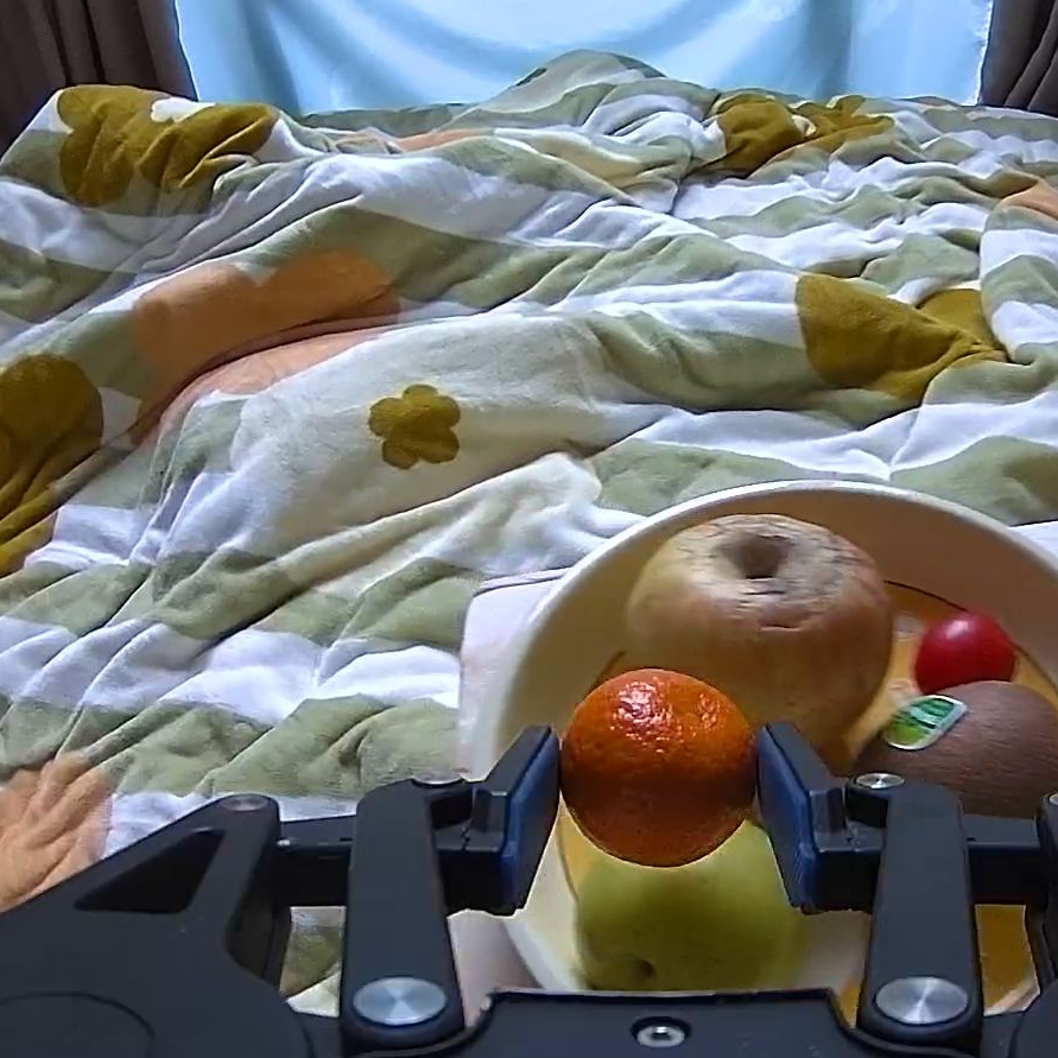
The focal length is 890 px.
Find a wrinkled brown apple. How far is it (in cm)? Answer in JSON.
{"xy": [759, 610], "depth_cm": 20.8}
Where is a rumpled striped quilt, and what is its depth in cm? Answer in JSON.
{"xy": [544, 330], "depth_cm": 62.7}
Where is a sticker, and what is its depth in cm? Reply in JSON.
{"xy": [924, 723], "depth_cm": 21.1}
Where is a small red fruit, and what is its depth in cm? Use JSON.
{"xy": [968, 650], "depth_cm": 24.3}
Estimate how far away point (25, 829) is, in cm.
42.0
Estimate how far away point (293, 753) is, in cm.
44.4
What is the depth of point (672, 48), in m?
1.23
